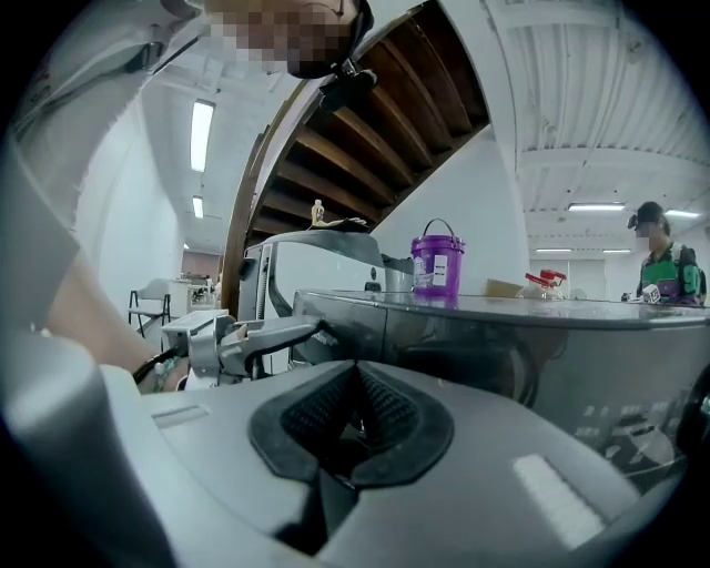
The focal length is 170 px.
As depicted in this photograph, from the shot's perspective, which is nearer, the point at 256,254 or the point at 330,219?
the point at 256,254

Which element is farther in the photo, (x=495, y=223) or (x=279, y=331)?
(x=495, y=223)

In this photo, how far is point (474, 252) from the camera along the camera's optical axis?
1278mm

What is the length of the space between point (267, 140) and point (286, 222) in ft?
2.52

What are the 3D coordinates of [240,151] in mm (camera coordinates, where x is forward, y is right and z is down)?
(1714, -1657, -1796)

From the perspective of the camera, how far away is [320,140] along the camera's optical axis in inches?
38.14

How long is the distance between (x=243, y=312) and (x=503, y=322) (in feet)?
2.93

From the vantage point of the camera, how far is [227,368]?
0.13m

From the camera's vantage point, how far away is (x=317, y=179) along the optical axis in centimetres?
124.6

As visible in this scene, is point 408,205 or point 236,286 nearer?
point 236,286

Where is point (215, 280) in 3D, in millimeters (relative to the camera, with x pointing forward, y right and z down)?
(6403, -6616, 40)

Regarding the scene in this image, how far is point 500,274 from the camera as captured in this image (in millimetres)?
1142

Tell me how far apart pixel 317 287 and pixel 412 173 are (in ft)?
5.43

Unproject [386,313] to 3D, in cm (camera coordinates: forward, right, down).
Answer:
(13.8, 2.4, 2.9)

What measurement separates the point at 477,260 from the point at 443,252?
114.5cm

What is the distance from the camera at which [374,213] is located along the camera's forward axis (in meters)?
1.81

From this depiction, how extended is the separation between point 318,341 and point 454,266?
420 mm

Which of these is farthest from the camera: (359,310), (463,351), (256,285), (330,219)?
(330,219)

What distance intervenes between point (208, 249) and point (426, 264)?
28.906 ft

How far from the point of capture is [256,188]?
135.3 centimetres

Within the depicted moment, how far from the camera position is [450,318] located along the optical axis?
101 millimetres

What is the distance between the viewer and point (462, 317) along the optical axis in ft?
0.32

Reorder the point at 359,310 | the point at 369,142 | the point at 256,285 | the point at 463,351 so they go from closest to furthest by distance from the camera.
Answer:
the point at 463,351, the point at 359,310, the point at 256,285, the point at 369,142
